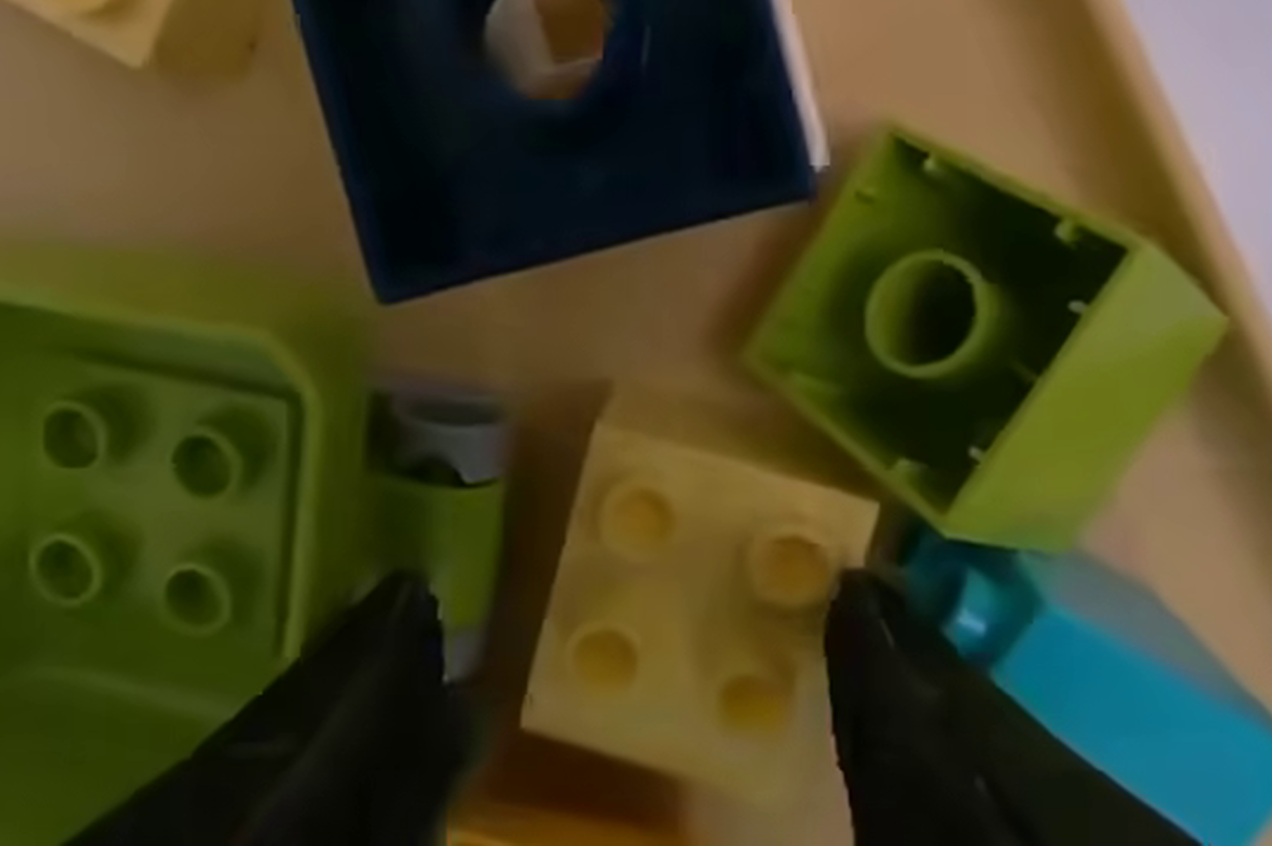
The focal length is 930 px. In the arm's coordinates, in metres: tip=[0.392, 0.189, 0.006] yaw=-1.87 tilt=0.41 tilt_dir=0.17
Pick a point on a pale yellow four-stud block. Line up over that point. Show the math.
Pale yellow four-stud block: pixel (698, 599)
Where the gripper would land: (642, 587)
Offset right in the image: about 0.006 m
Offset up in the image: about 0.000 m
Image right, in the arm's axes = (cos(yaw), sin(yaw)) = (cos(-1.87), sin(-1.87)) = (-0.295, -0.956)
Image up, in the arm's axes = (-sin(yaw), cos(yaw)) = (0.956, -0.295)
Move = offset right * image right + offset up * image up = 0.006 * (-0.295, -0.956) + 0.000 * (0.956, -0.295) = (-0.002, -0.006) m
Target = tip + move = (0.392, 0.189) + (-0.002, -0.006) = (0.390, 0.183) m
Distance to move = sqrt((-0.002)^2 + (-0.006)^2) = 0.006 m
Already lined up (within 0.02 m)? 0.006 < 0.02, so yes
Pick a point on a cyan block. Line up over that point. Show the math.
Cyan block: pixel (1124, 681)
Where the gripper would land: (642, 587)
Offset right in the image: about 0.048 m
Offset up in the image: about -0.002 m
Image right, in the arm's axes = (cos(yaw), sin(yaw)) = (cos(-1.87), sin(-1.87)) = (-0.295, -0.956)
Image up, in the arm's axes = (-sin(yaw), cos(yaw)) = (0.956, -0.295)
Move = offset right * image right + offset up * image up = 0.048 * (-0.295, -0.956) + (-0.002) * (0.956, -0.295) = (-0.016, -0.045) m
Target = tip + move = (0.392, 0.189) + (-0.016, -0.045) = (0.376, 0.144) m
Distance to move = sqrt((-0.016)^2 + (-0.045)^2) = 0.048 m
Already lined up (within 0.02 m)? 0.048 >= 0.02, so no
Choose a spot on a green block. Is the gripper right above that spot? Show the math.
Green block: pixel (982, 327)
Where the gripper would land: (642, 587)
Offset right in the image: about 0.034 m
Offset up in the image: about 0.031 m
Image right, in the arm's axes = (cos(yaw), sin(yaw)) = (cos(-1.87), sin(-1.87)) = (-0.295, -0.956)
Image up, in the arm's axes = (-sin(yaw), cos(yaw)) = (0.956, -0.295)
Move = offset right * image right + offset up * image up = 0.034 * (-0.295, -0.956) + 0.031 * (0.956, -0.295) = (0.020, -0.042) m
Target = tip + move = (0.392, 0.189) + (0.020, -0.042) = (0.412, 0.147) m
Distance to move = sqrt(0.020^2 + (-0.042)^2) = 0.047 m
Lined up (within 0.02 m)? 0.047 >= 0.02, so no
